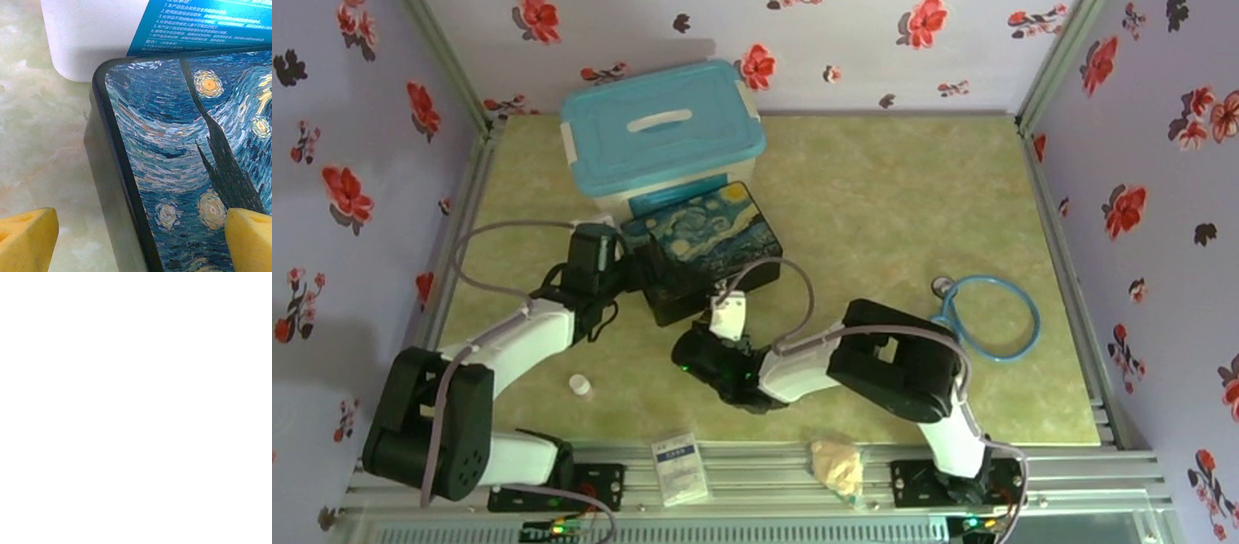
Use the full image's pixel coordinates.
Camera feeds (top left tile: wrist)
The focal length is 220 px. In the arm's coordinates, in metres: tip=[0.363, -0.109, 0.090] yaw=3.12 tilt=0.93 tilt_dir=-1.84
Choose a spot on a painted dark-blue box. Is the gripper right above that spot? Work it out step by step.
Painted dark-blue box: at (212, 142)
Where the gripper would land: (140, 205)
Offset right in the image ≈ 0.033 m
Offset up in the image ≈ 0.030 m
Image right, in the arm's axes = (cos(yaw), sin(yaw)) = (cos(3.12), sin(3.12)) = (-1.000, 0.022)
Image up, in the arm's axes = (-sin(yaw), cos(yaw)) = (-0.022, -1.000)
Move = offset right * image right + offset up * image up = 0.033 * (-1.000, 0.022) + 0.030 * (-0.022, -1.000) = (-0.034, -0.029) m
New position = tip + move = (0.363, -0.109) + (-0.034, -0.029) = (0.329, -0.138) m
Distance to move = sqrt((-0.034)^2 + (-0.029)^2) = 0.045 m
Lined up (within 0.02 m)? 0.045 >= 0.02, so no
